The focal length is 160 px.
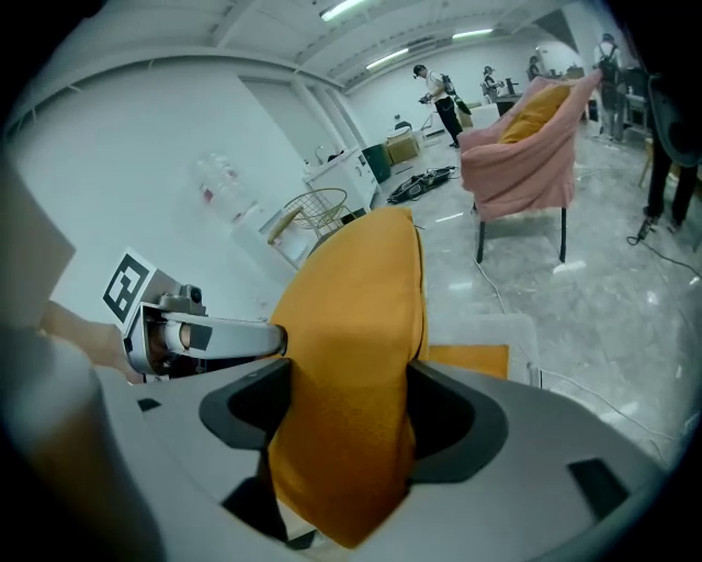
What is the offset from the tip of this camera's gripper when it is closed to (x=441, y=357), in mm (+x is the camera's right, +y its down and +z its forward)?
(356, 232, 441)

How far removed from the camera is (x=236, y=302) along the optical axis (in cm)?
99.6

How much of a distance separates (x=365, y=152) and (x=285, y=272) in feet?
8.767

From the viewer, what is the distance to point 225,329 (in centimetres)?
11.3

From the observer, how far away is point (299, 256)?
3.701 feet

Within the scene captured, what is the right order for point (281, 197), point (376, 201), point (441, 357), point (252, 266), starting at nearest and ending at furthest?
point (441, 357), point (252, 266), point (281, 197), point (376, 201)

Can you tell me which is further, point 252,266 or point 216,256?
point 252,266

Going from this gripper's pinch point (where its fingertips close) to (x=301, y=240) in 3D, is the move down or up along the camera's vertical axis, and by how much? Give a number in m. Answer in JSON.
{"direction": "up", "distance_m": 0.348}

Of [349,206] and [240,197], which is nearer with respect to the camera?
[240,197]

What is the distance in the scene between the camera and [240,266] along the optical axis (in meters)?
1.061

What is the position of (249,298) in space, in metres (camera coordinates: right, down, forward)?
(-0.702, 0.118, 1.080)

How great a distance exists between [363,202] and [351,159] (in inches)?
22.47

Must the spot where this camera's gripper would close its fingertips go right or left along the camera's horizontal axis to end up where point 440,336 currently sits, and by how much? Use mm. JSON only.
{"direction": "right", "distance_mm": 454}

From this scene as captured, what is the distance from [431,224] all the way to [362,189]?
3.266 ft

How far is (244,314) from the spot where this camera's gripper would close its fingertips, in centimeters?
116.8

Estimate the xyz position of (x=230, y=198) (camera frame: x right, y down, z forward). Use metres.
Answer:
(-0.727, -0.515, 0.843)

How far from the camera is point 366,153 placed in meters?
2.498

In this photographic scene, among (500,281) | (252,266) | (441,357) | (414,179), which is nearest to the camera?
(441,357)

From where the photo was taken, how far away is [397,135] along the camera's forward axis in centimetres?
335.0

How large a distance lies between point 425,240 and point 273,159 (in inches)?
66.37

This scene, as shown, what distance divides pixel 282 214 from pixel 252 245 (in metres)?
0.290

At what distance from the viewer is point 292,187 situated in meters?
1.595

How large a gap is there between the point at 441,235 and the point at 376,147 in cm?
237.9

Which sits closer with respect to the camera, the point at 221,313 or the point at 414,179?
the point at 221,313

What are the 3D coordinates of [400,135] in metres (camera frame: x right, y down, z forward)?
(1.303, -3.629, 3.266)

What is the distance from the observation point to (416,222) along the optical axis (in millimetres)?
1482

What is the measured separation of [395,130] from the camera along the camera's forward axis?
355.2cm
